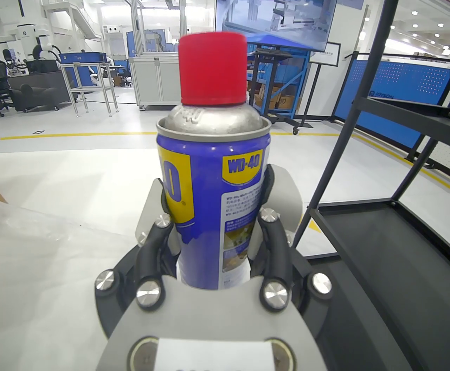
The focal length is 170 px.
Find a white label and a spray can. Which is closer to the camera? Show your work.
White label: at (175, 355), depth: about 4.3 cm
Spray can: at (213, 141), depth: about 7.2 cm
Depths: 4.3 < 7.2
Closer: white label
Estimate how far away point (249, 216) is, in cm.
9.5
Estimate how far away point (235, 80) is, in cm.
7.5
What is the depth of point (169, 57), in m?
3.03
